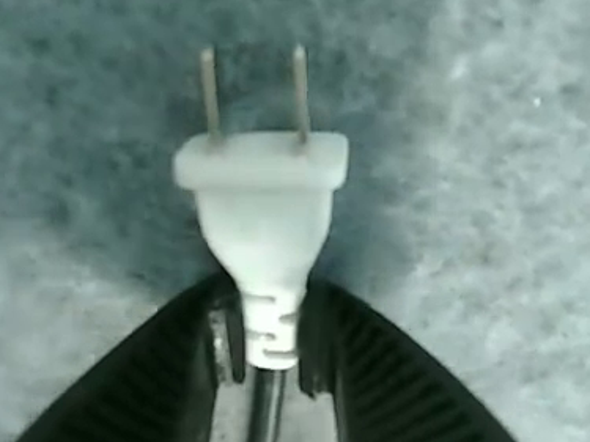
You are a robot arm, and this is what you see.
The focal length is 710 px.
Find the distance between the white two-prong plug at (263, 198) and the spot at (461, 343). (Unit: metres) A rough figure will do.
0.04 meters

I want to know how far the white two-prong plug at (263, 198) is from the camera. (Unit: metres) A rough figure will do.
0.10 meters

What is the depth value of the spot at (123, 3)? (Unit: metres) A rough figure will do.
0.10 meters

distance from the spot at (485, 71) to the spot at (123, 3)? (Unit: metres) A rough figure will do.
0.05 meters

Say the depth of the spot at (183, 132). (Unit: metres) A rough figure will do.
0.10 meters

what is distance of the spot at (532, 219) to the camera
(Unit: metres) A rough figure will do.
0.11 meters

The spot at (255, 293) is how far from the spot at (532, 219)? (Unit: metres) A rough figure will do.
0.04 meters

